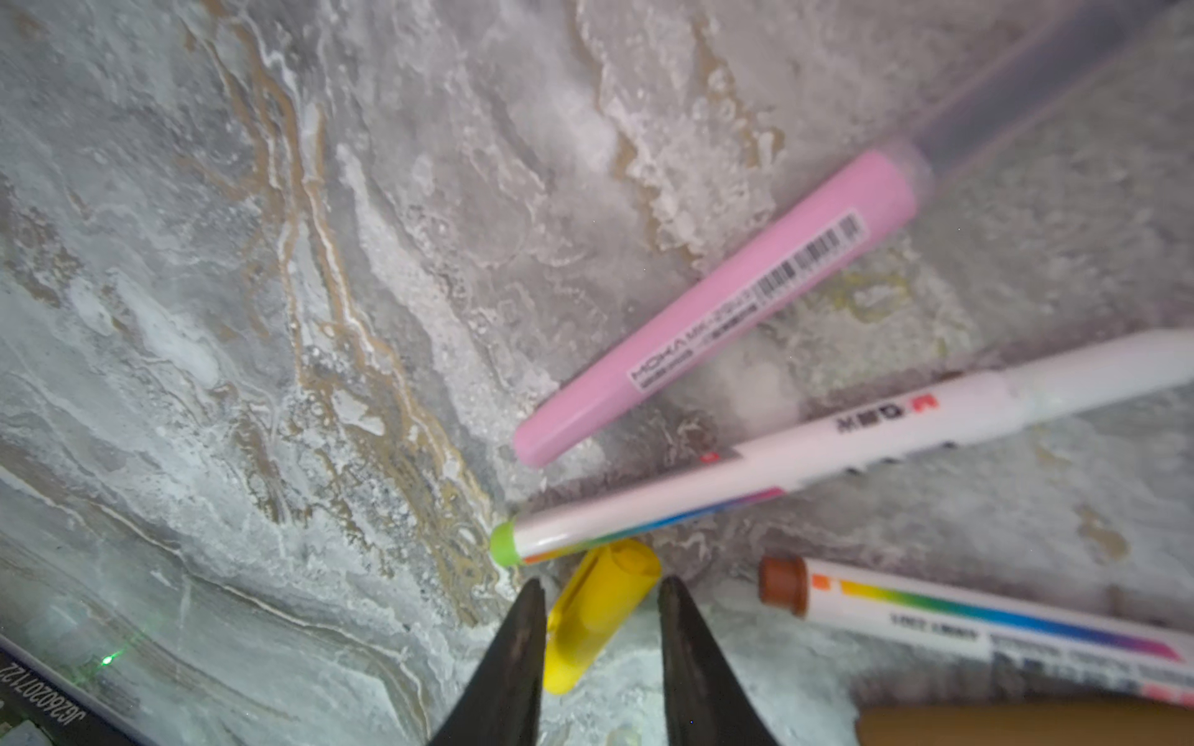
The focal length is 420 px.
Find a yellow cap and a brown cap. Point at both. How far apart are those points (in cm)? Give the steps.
Yellow cap: pixel (615, 579), depth ≈ 8.9 cm
Brown cap: pixel (781, 573), depth ≈ 8.2 cm
Gap in the image plane ≈ 3.2 cm
Depth gap = 8.9 − 8.2 = 0.7 cm
Straight-line distance = √(gap in the image plane² + depth gap²) = √(3.2² + 0.7²) = 3.3 cm
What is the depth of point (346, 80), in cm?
8.7
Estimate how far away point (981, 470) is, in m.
0.076
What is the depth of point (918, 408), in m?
0.070
